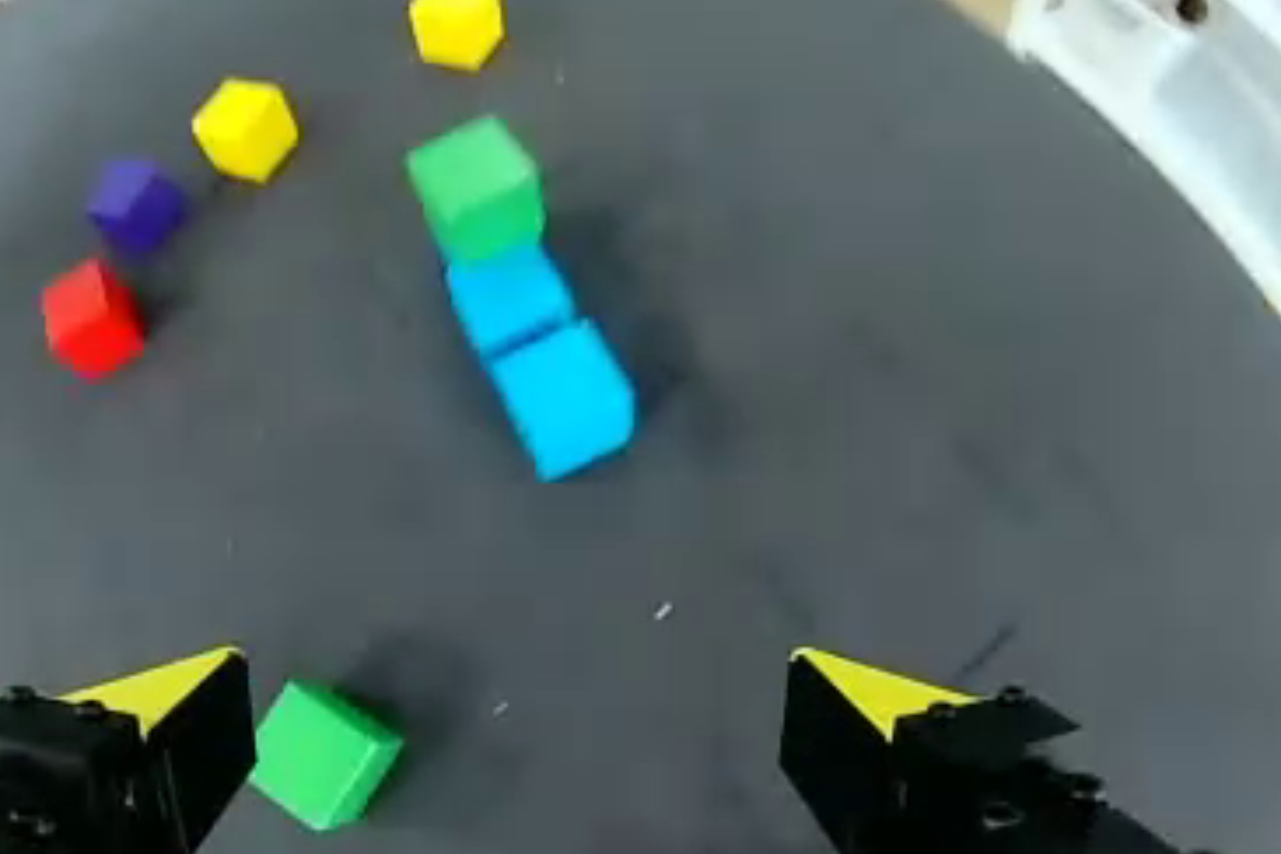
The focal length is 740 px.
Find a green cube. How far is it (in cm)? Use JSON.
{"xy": [477, 190], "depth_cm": 20.7}
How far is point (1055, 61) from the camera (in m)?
1.143
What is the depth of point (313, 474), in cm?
23.6
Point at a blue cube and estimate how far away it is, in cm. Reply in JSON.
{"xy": [565, 390], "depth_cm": 20.8}
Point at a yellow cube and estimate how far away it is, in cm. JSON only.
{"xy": [456, 8], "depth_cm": 29.9}
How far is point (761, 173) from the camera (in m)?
0.275
